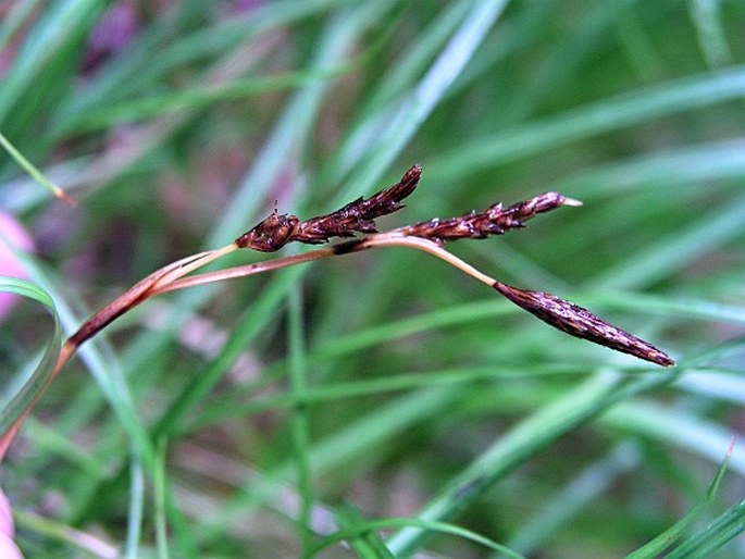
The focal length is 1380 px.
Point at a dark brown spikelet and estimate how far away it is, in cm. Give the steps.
Pixel: (487, 219)
Edges: (398, 232), (576, 201)
Span in the image = sqrt((576 - 398)^2 + (232 - 201)^2) = 181 px
Real span: about 1.9 cm
Distance = focal length * real span / span in the image = 1380 * 1.9 / 181 = 14.5 cm
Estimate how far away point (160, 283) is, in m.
0.152
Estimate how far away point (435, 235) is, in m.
0.147
